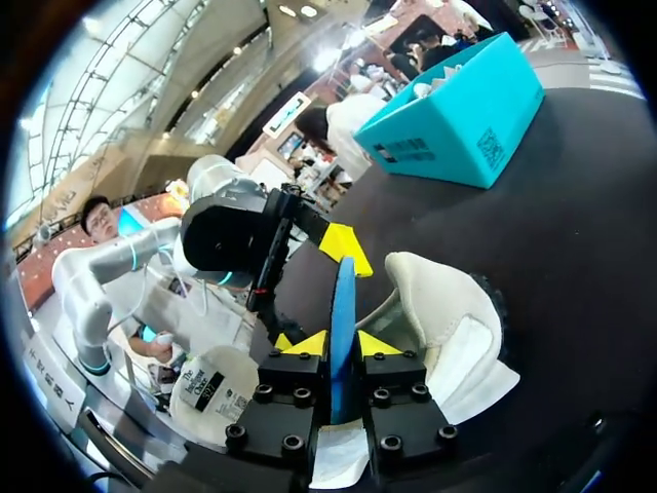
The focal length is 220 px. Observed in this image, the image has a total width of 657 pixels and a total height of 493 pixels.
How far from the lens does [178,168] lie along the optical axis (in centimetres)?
456.5

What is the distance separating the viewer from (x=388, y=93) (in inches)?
131.65

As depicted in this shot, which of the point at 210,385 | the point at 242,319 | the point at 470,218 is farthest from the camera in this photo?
the point at 242,319

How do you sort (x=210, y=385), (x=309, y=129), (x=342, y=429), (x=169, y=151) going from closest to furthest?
1. (x=342, y=429)
2. (x=210, y=385)
3. (x=309, y=129)
4. (x=169, y=151)

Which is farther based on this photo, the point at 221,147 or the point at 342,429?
the point at 221,147

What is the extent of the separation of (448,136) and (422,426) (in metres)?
0.27

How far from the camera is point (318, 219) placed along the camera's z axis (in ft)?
0.52

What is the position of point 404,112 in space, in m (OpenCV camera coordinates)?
(0.081, -0.184, 0.232)

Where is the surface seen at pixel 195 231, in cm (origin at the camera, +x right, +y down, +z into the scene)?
(-12.5, -1.8, 15.2)

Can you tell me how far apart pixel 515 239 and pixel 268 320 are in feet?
0.84

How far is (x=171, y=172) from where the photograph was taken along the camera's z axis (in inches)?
173.20

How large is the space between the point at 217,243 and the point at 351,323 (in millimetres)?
143

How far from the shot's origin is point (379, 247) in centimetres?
36.6

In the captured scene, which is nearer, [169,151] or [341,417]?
[341,417]

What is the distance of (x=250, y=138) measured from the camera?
18.296 feet

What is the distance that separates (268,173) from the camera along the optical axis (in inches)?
218.09

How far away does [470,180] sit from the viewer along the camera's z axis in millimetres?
247

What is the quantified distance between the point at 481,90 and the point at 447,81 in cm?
5.8

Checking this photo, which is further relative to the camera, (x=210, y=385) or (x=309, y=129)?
(x=309, y=129)

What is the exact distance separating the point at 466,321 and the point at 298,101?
6918 millimetres

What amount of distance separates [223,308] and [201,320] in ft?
0.42

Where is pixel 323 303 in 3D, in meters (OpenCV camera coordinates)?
(-0.036, 0.095, 0.396)

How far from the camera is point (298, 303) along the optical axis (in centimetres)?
49.2
